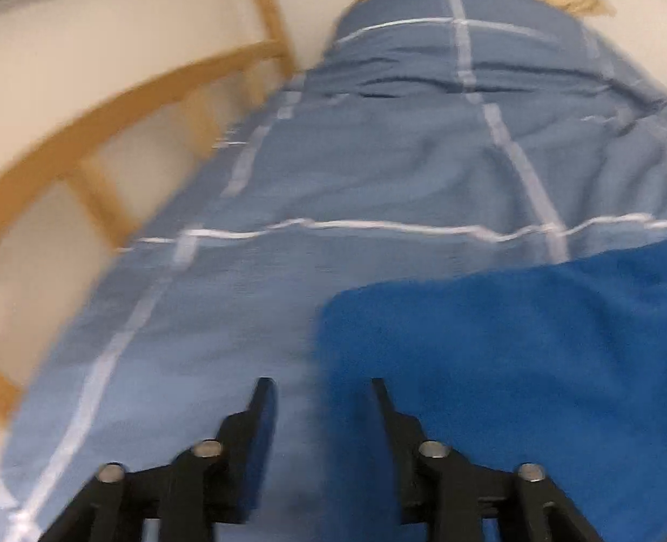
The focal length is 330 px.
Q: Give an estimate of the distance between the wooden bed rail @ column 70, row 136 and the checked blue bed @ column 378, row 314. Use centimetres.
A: 40.6 cm
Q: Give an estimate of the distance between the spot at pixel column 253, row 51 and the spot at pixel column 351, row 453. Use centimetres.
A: 86.6 cm
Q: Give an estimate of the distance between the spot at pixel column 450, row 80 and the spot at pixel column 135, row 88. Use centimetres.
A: 48.1 cm
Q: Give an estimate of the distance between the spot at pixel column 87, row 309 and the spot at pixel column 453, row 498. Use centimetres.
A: 32.4 cm
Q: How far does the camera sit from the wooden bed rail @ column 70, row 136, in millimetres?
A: 282 mm
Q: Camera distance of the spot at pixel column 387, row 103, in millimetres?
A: 425 mm
